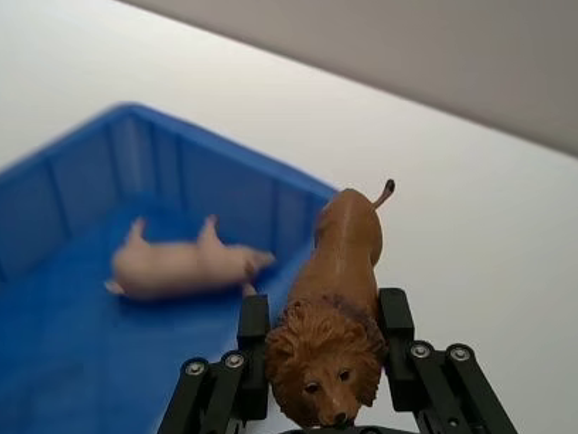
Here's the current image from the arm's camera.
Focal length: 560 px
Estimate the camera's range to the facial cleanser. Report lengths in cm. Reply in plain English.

I'd need a view that shows the facial cleanser, and this one doesn't.

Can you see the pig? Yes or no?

Yes

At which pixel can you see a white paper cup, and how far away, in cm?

This photo doesn't show any white paper cup.

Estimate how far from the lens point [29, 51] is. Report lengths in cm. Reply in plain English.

55 centimeters.

